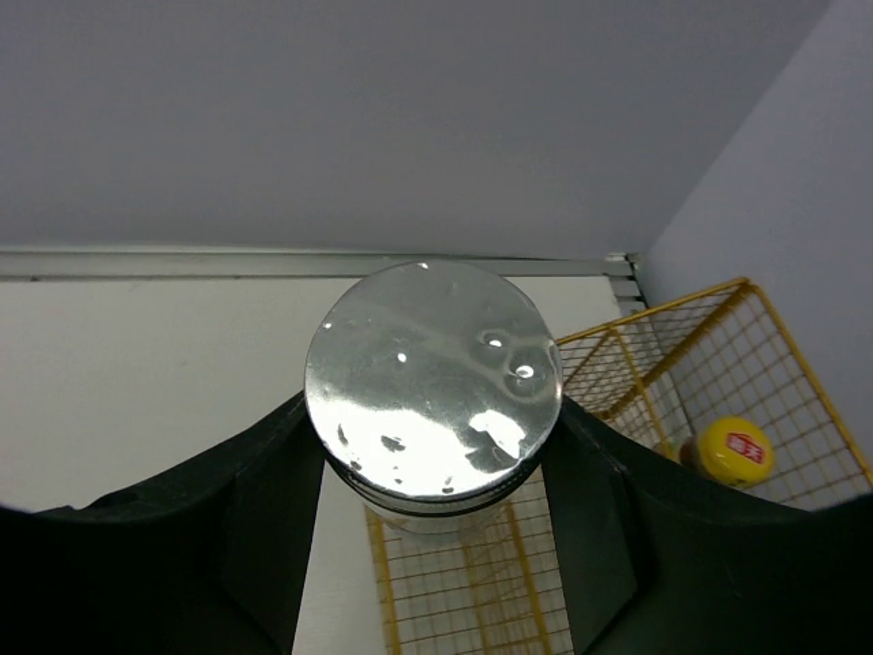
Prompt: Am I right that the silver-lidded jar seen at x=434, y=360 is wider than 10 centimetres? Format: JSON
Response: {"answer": false}

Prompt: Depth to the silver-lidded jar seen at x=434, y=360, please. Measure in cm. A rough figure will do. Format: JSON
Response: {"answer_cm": 11}

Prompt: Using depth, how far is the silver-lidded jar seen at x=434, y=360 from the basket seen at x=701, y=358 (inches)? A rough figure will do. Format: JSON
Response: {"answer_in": 20}

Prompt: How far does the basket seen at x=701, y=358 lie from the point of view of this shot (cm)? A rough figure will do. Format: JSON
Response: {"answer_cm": 55}

